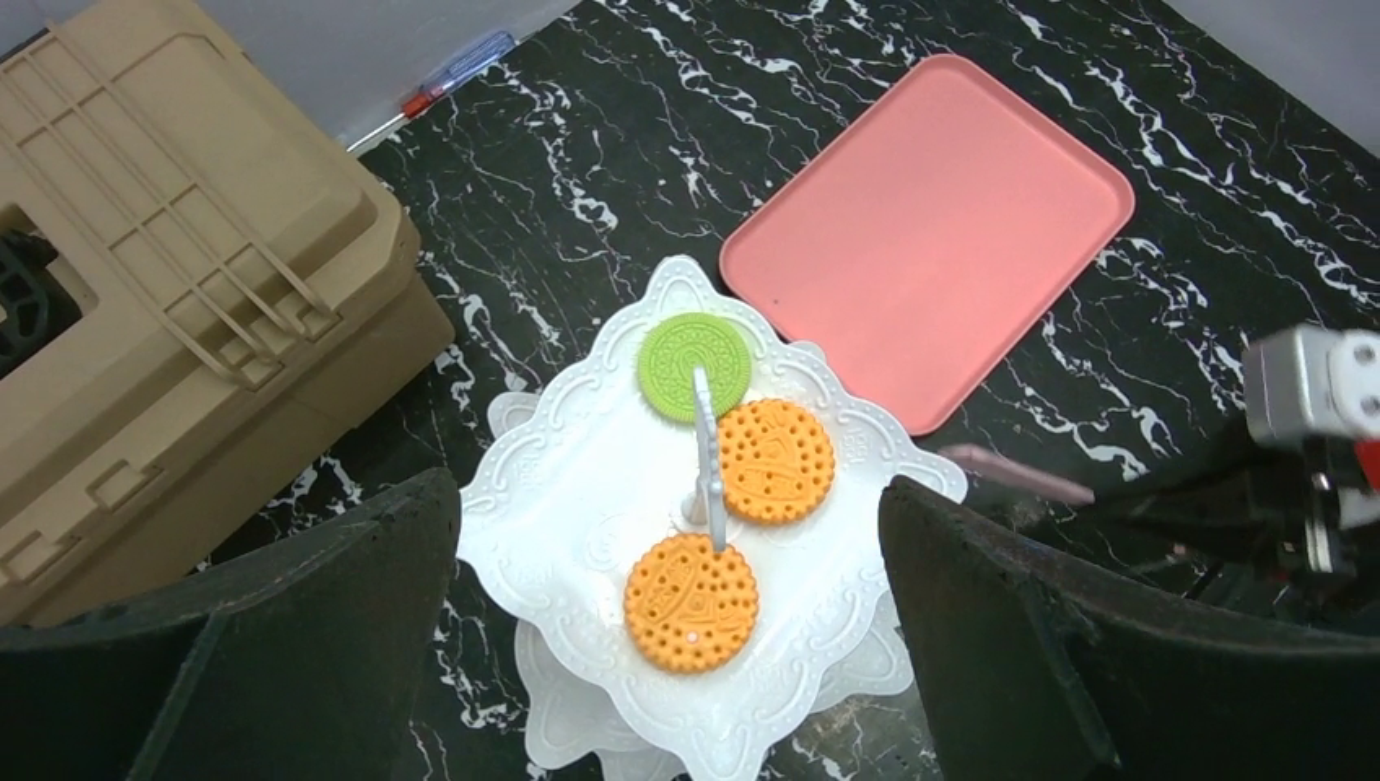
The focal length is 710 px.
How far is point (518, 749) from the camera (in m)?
0.477
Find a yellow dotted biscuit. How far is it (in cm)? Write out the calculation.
Location: (692, 584)
Endpoints: (690, 534), (690, 671)
Apparent span = 671 - 534 = 137 px
Real span ≈ 4.7 cm
Depth = focal length × real span / apparent span = 710 × 4.7 / 137 = 24.4 cm
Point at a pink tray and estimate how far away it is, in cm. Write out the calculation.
Location: (907, 256)
Endpoints: (832, 145), (1029, 325)
Apparent span = √((1029 - 832)² + (325 - 145)²) = 267 px
Real span ≈ 22.0 cm
Depth = focal length × real span / apparent span = 710 × 22.0 / 267 = 58.5 cm
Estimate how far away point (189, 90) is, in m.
0.368
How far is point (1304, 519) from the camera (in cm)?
28.3
